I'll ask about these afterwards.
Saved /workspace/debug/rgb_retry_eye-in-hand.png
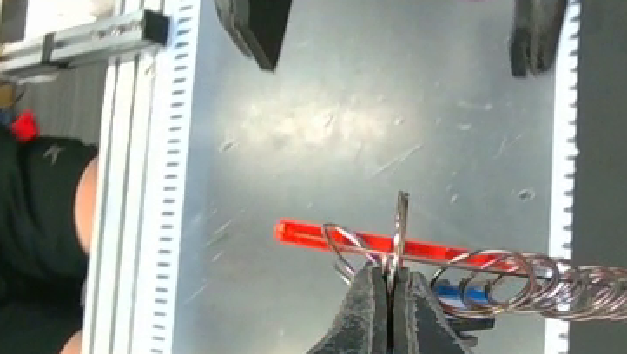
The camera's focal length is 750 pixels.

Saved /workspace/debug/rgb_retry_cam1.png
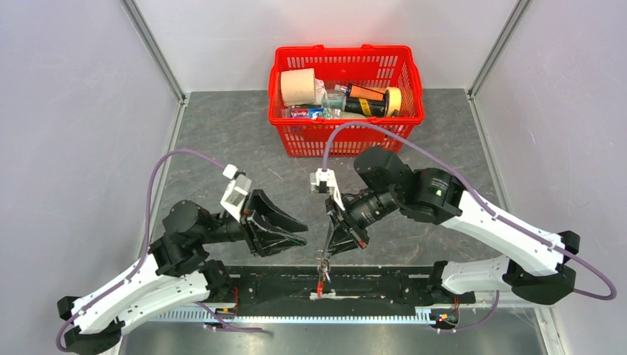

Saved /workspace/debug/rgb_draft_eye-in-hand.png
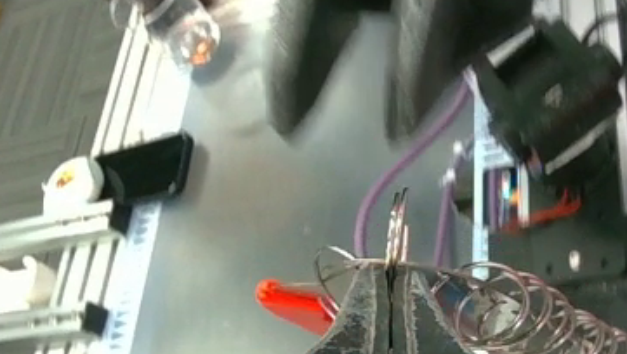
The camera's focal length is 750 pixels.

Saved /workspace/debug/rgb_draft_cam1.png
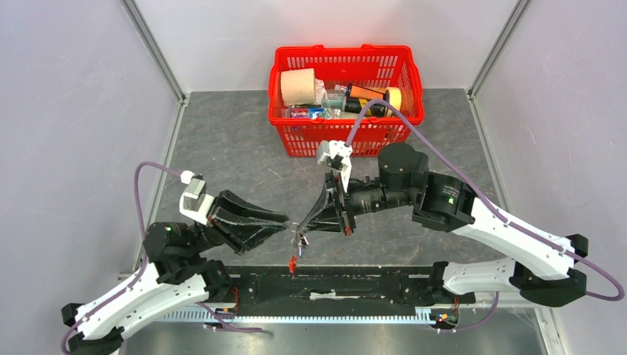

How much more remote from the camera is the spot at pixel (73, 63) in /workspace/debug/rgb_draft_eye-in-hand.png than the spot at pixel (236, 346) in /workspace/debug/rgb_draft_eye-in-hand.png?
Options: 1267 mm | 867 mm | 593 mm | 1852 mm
1852 mm

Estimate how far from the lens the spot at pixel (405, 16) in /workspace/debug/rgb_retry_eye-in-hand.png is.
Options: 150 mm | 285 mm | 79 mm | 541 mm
541 mm

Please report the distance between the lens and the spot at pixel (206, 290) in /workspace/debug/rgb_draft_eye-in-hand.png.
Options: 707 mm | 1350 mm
707 mm

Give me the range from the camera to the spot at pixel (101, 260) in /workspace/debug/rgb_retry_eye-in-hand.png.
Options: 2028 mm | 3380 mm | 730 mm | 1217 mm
730 mm

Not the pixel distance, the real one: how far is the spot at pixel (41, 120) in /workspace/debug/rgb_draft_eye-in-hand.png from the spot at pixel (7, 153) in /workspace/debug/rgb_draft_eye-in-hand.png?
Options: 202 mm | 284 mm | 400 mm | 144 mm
144 mm

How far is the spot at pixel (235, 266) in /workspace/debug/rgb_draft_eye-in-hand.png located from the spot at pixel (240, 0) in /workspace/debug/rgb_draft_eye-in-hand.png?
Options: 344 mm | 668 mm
344 mm

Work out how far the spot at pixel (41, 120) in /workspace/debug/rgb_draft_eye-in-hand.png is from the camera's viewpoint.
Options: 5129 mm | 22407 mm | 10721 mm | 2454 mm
2454 mm

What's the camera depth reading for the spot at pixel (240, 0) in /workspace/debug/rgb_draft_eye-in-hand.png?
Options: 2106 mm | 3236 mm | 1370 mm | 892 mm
892 mm

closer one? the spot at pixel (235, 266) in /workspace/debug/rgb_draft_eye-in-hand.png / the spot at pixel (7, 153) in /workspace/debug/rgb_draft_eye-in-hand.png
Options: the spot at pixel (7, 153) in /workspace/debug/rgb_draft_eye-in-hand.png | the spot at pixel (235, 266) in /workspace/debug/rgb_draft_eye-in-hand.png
the spot at pixel (235, 266) in /workspace/debug/rgb_draft_eye-in-hand.png

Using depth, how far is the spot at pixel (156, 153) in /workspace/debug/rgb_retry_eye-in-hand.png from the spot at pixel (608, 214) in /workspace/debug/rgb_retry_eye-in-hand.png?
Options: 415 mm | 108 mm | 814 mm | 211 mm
415 mm

